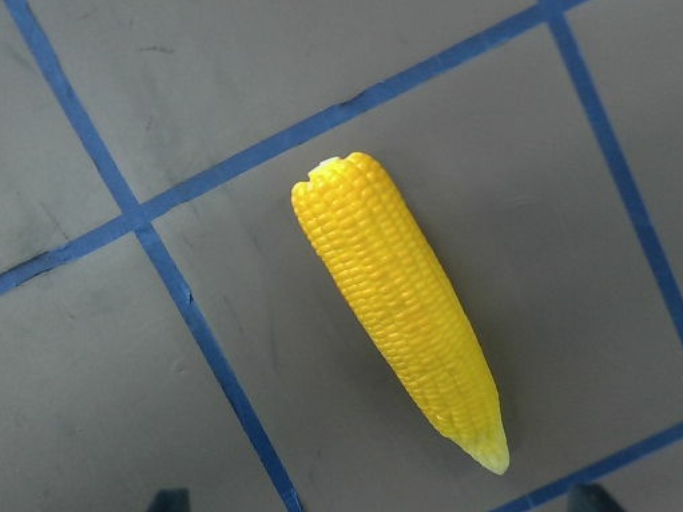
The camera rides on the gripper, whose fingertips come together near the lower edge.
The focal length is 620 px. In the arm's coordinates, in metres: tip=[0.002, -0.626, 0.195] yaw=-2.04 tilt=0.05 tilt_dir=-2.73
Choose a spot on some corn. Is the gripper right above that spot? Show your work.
Corn: pixel (356, 219)
Spot straight below the gripper: (334, 335)
Error right in the image ~ 0.008 m
Error up in the image ~ 0.066 m
Image right, in the arm's axes = (cos(yaw), sin(yaw)) = (cos(-2.04), sin(-2.04)) = (-0.452, -0.892)
Image up, in the arm's axes = (-sin(yaw), cos(yaw)) = (0.892, -0.452)
Move = error right * image right + error up * image up = 0.008 * (-0.452, -0.892) + 0.066 * (0.892, -0.452) = (0.055, -0.037) m
Goal = tip + move = (0.002, -0.626) + (0.055, -0.037) = (0.057, -0.663) m
Length of the move = sqrt(0.055**2 + (-0.037)**2) = 0.066 m
Lined up (within 0.02 m)? 0.066 >= 0.02, so no
